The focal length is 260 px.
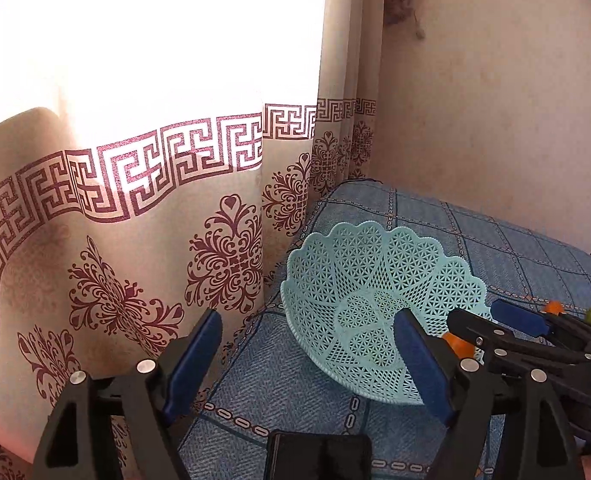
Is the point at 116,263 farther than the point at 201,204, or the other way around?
the point at 201,204

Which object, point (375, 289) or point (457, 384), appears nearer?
point (457, 384)

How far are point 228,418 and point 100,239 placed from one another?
0.533ft

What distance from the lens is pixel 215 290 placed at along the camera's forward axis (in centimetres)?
26.1

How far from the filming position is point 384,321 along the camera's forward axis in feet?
0.837

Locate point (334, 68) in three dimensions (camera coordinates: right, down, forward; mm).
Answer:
(73, -340, 441)

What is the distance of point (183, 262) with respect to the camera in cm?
21.0

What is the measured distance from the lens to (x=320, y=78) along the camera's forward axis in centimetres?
44.6

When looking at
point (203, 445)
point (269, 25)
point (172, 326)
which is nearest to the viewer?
point (203, 445)

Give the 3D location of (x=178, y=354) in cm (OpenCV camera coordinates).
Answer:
(-4.1, 3.9, 7.9)

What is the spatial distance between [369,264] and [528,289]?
0.944 feet

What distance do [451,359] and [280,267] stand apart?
0.306 metres

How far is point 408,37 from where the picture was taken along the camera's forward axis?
2.579ft

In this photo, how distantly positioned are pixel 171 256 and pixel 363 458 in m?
0.213

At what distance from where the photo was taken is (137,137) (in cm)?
13.0

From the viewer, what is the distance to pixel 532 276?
32.0 cm

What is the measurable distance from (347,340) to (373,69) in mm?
741

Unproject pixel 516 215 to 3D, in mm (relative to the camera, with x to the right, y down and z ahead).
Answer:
(1066, -126, 942)

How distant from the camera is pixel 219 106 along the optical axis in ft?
0.599

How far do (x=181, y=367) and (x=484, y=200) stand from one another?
4.318 feet

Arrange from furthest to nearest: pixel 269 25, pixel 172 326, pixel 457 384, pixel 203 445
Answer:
pixel 269 25 > pixel 172 326 > pixel 203 445 > pixel 457 384

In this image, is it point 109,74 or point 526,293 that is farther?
point 526,293

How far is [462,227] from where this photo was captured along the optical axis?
430 millimetres
